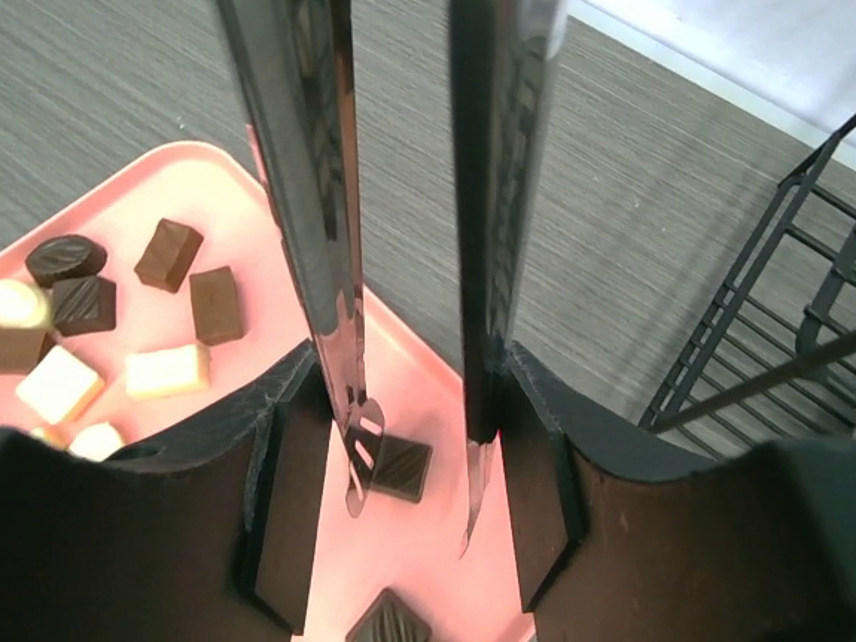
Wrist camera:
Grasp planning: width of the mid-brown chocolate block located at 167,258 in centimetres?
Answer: approximately 2.2 cm
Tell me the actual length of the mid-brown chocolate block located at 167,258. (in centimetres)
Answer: approximately 3.5 cm
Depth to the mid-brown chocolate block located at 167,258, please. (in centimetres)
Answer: approximately 29.5 cm
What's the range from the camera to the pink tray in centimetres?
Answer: approximately 26.0 cm
